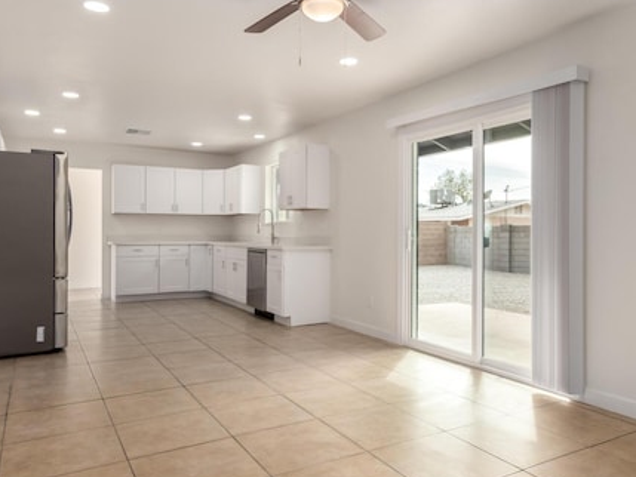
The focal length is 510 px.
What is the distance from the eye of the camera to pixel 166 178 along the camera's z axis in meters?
8.64

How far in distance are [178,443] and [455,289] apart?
2.72 meters

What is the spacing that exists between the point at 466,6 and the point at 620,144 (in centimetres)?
131

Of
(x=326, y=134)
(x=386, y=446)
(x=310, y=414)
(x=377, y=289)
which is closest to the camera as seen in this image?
(x=386, y=446)

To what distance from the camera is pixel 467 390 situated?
364 centimetres

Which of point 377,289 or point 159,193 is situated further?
point 159,193

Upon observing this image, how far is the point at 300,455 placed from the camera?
2.62 meters

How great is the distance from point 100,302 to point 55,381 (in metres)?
4.34

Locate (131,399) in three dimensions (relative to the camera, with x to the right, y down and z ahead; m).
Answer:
(-1.25, 1.08, 3.52)

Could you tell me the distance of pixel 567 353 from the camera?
3396 mm

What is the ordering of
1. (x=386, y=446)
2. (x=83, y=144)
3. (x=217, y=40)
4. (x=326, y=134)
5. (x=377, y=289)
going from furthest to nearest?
1. (x=83, y=144)
2. (x=326, y=134)
3. (x=377, y=289)
4. (x=217, y=40)
5. (x=386, y=446)

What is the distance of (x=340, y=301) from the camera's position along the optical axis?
6.12 meters

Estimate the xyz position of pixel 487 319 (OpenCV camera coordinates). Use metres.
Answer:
(1.41, 0.67, 4.19)

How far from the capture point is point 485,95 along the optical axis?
398 cm

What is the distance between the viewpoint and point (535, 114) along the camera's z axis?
3.58m

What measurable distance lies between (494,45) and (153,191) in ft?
20.8

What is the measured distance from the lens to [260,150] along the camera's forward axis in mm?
8457

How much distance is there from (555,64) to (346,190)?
2908 millimetres

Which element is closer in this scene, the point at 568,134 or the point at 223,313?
the point at 568,134

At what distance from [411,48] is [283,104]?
2.14m

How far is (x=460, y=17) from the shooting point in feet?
10.8

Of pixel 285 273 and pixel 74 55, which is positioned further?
pixel 285 273

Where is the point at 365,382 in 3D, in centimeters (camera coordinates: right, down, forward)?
(36, 108, 383)
